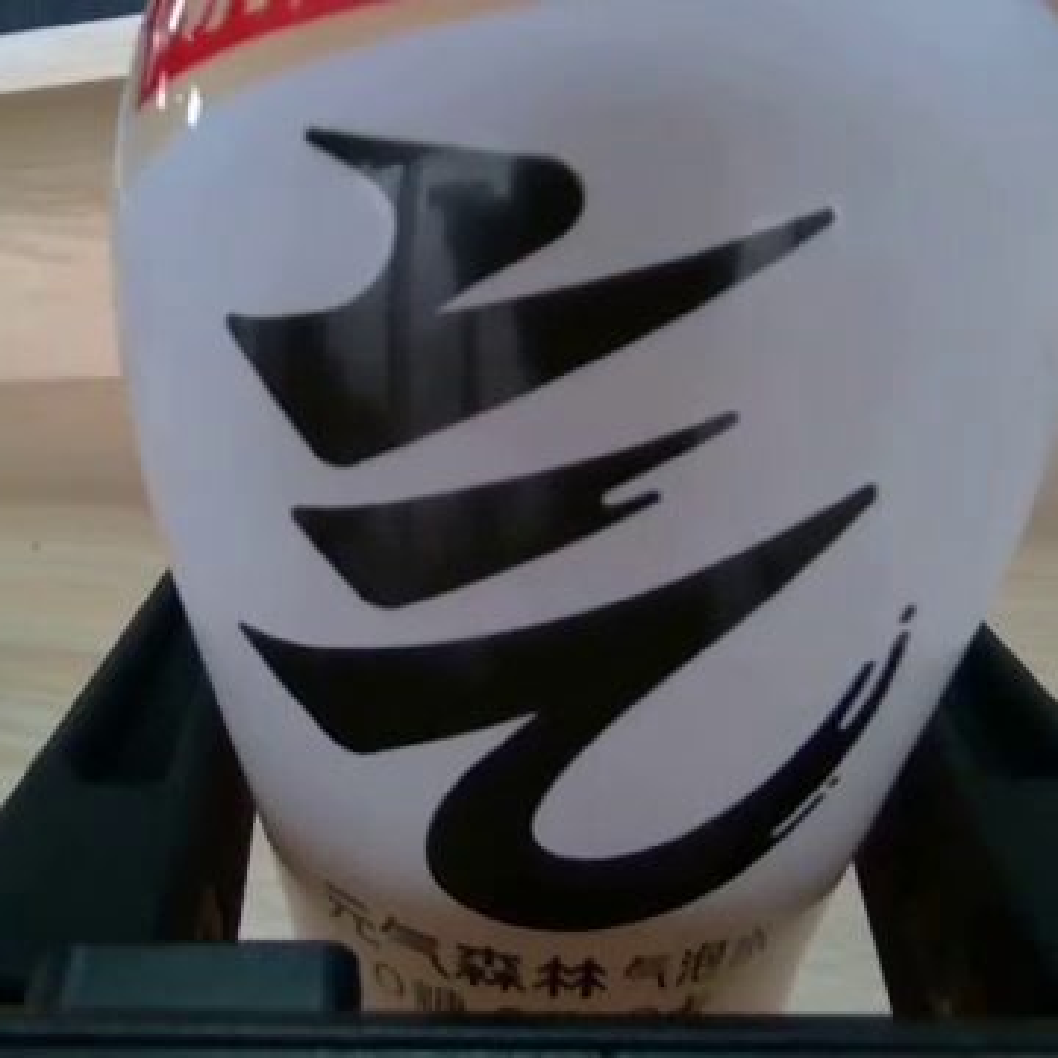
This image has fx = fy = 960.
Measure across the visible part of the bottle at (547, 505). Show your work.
Actual size ≈ 6.6 cm
Edges: (154, 505), (1030, 505)
Size in the image = 1030 − 154 = 876 px
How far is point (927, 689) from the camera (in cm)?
7.6
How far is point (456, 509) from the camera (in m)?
0.061
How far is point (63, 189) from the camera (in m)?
0.457
